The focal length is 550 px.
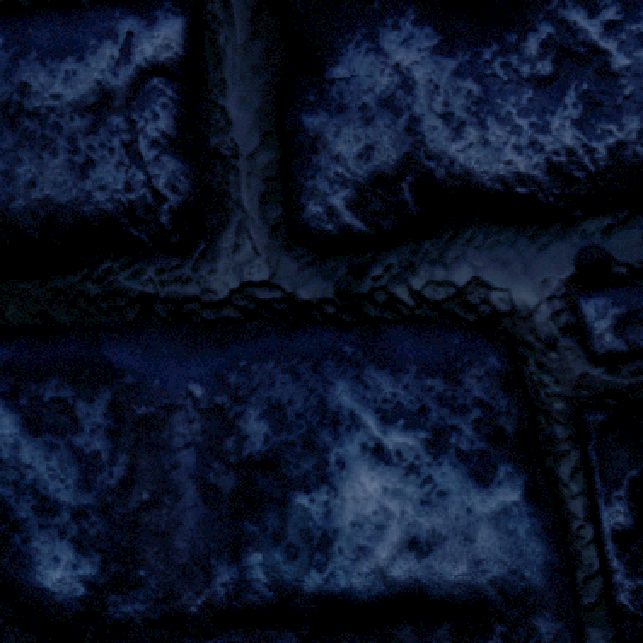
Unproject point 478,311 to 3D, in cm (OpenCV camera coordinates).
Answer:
(22, -1, 74)

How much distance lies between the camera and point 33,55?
0.80 m

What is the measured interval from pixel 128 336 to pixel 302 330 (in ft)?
0.78

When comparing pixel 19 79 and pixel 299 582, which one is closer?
pixel 299 582

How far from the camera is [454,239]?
74cm

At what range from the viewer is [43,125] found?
0.79 metres

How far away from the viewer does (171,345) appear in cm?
77

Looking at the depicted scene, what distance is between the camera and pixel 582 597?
70 centimetres

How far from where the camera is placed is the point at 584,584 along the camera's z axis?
71 centimetres

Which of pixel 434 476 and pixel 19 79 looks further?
pixel 19 79

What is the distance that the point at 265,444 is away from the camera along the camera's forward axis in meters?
0.75

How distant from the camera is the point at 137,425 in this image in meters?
0.76

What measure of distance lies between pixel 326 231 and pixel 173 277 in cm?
22

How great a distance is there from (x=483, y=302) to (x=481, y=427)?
0.17 meters

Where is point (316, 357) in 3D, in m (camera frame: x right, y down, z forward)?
(0.00, 0.05, 0.75)

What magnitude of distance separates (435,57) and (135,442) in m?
0.66

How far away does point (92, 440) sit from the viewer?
2.51 ft

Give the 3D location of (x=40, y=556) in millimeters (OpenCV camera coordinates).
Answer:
(-389, 331, 764)

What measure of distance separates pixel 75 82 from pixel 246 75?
23 centimetres

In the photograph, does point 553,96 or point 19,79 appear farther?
point 19,79

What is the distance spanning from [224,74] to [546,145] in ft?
1.45
